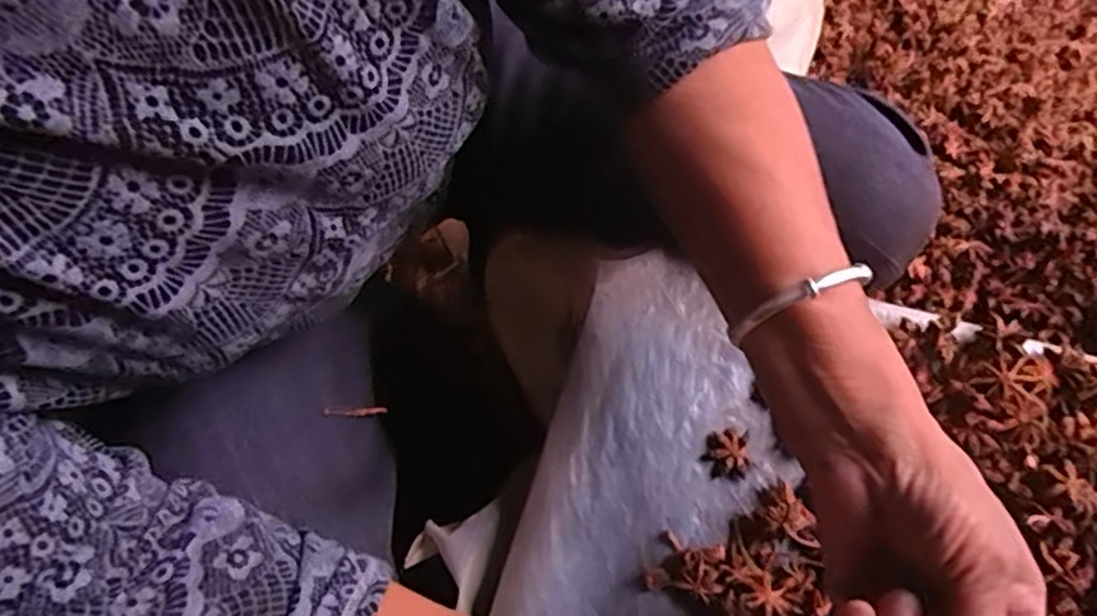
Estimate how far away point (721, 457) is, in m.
0.422
